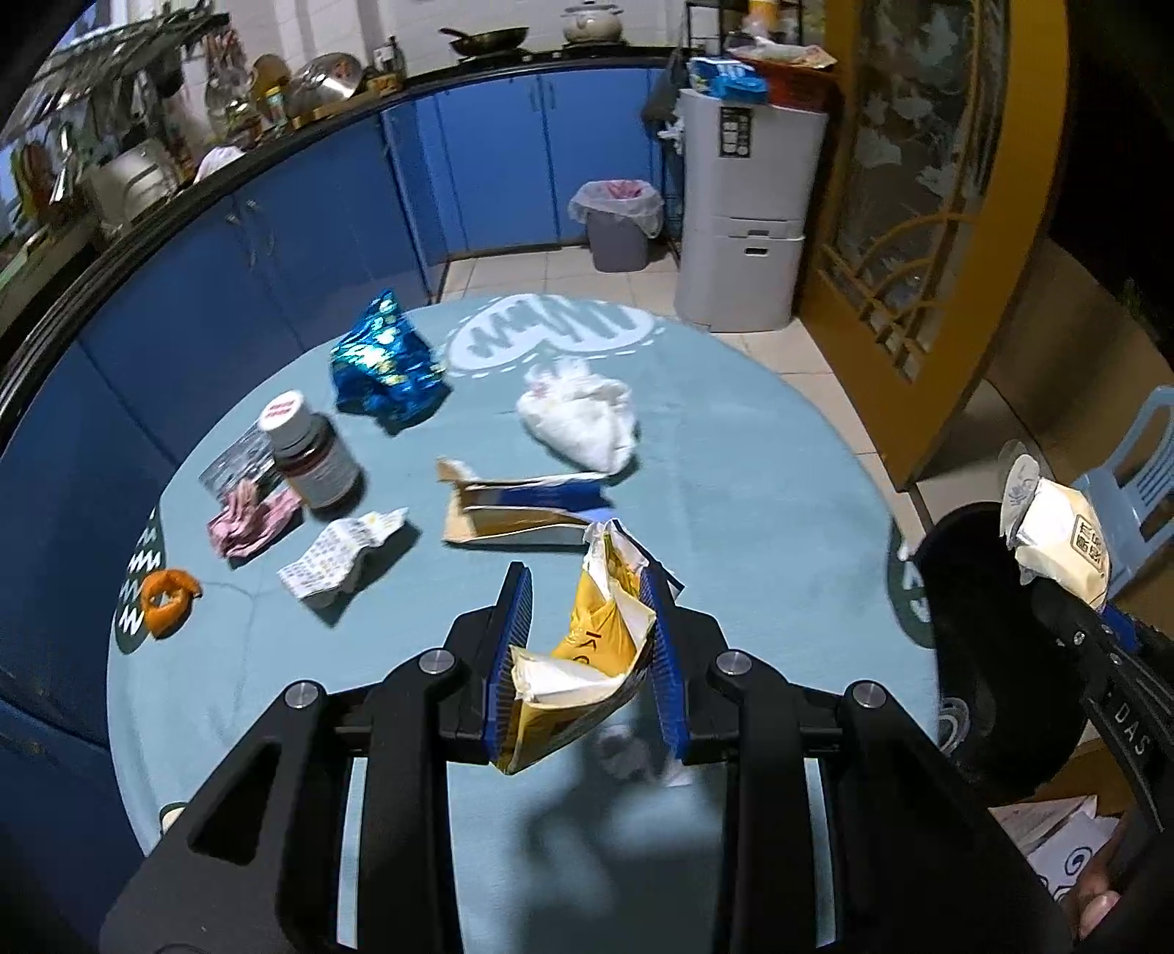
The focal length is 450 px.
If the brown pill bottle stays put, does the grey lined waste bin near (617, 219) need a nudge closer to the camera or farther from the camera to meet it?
closer
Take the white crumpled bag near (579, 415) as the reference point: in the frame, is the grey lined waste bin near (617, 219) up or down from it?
up
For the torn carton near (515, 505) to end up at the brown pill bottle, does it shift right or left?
left
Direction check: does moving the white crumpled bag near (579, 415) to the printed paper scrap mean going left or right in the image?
left
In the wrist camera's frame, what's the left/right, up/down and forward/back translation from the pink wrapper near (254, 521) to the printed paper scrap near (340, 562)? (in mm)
79 millimeters right, 16 millimeters down, 19 millimeters back
